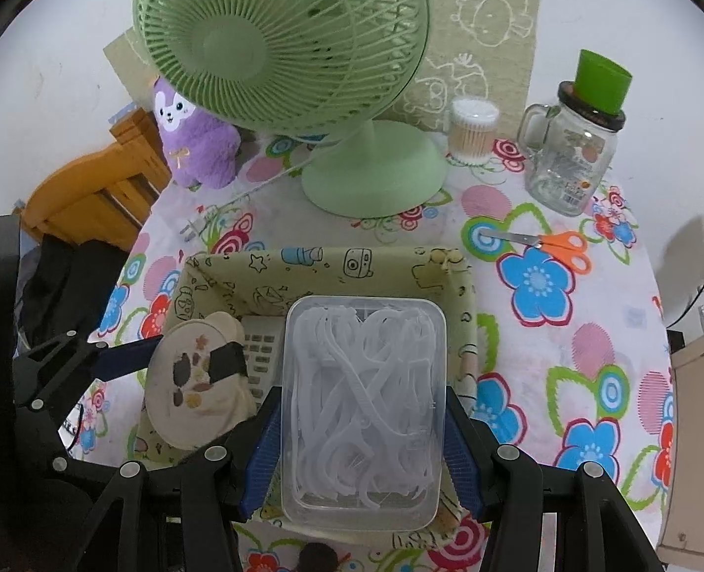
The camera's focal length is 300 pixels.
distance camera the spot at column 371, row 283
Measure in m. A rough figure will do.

0.19m

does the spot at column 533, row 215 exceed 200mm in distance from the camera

yes

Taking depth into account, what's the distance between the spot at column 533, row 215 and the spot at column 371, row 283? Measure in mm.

226mm

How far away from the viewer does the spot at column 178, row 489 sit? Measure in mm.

59mm

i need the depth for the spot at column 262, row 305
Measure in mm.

230mm

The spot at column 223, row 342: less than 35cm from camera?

yes

